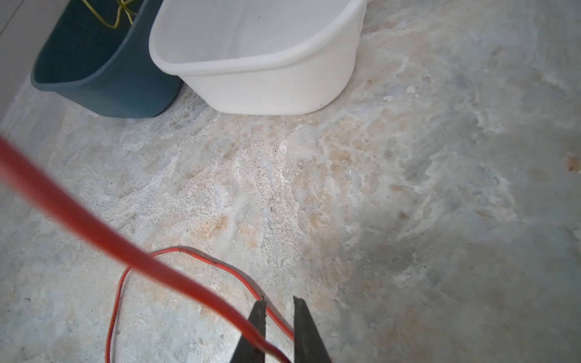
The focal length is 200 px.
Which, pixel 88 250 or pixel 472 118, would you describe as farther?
pixel 88 250

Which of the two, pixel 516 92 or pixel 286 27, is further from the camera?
pixel 286 27

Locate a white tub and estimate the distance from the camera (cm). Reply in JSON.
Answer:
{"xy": [267, 91], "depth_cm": 14.0}

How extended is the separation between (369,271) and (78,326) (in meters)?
0.263

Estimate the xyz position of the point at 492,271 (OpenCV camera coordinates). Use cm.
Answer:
(11.3, 3.8, 10.8)

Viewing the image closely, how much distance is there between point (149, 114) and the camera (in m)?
0.227

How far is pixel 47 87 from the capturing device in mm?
198

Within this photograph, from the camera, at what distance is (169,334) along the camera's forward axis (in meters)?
0.158

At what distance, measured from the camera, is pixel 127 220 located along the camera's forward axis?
207 millimetres

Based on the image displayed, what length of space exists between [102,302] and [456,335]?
10.71 inches

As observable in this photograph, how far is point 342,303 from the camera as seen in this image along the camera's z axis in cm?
12.6

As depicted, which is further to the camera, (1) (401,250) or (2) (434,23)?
(2) (434,23)

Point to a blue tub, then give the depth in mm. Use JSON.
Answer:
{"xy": [126, 94], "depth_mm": 196}

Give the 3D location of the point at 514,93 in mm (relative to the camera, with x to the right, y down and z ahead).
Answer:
(146, -60, 127)

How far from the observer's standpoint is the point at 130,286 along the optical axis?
18.3cm

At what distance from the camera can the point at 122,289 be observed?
0.185 m

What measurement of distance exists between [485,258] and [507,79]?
0.109m

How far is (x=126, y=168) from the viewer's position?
23.0 cm

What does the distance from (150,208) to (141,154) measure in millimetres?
67
